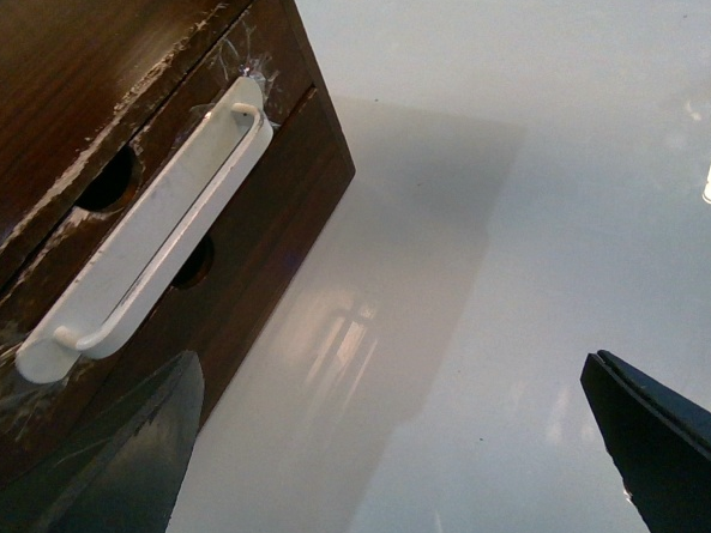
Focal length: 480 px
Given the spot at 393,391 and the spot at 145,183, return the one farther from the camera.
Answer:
the spot at 393,391
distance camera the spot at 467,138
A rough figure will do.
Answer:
45 centimeters
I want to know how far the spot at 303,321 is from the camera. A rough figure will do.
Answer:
39 centimeters
